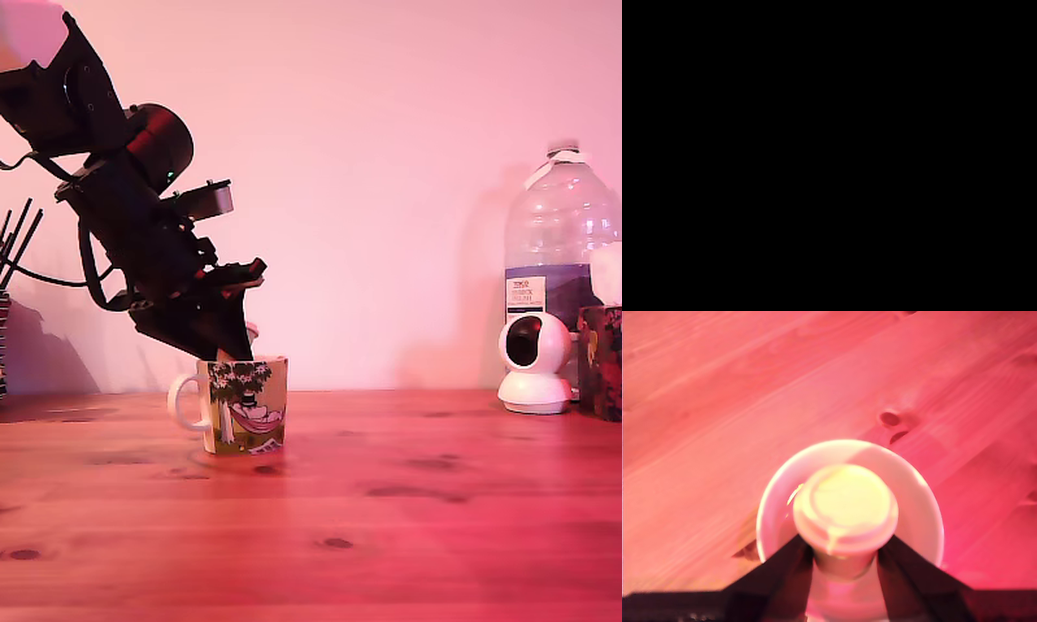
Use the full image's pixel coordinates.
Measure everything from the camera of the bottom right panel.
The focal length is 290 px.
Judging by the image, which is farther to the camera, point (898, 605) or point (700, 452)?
point (700, 452)

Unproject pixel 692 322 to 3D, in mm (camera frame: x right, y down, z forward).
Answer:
(-121, -129, 264)

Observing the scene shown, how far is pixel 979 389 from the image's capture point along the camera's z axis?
25.6cm

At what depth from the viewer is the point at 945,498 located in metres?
0.22

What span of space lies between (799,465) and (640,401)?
16.9 cm

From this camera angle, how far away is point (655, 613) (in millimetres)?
55

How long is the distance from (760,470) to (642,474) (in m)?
0.08

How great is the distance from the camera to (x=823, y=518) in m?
0.09

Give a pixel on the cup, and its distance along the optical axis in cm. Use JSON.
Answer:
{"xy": [917, 486], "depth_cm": 14.1}

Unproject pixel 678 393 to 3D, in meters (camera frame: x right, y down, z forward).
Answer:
(-0.121, -0.059, 0.238)

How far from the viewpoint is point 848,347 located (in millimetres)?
264

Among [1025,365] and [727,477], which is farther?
[1025,365]

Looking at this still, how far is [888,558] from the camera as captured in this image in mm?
101

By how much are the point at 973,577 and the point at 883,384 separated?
0.535ft

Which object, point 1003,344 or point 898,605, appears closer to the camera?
point 898,605

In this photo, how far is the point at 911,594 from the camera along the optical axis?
0.266 ft

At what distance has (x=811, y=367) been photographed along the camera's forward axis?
254 mm

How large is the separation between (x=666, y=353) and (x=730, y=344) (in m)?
0.05
